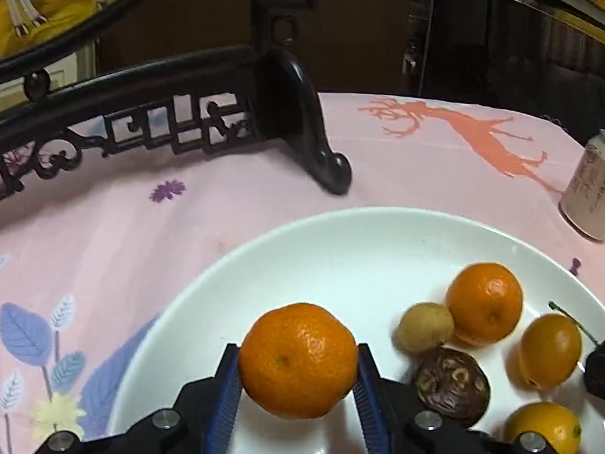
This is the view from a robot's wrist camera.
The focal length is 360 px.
A gripper closing on the mandarin needs an opening of about 3.6 centimeters.
From the viewpoint of this photo, the white plate is 18.5 centimeters away.
From the lens, the mandarin is about 10.1 centimeters away.
From the mandarin seen at x=298, y=360 to the white plate seen at x=353, y=240 it is 9.7 centimeters.
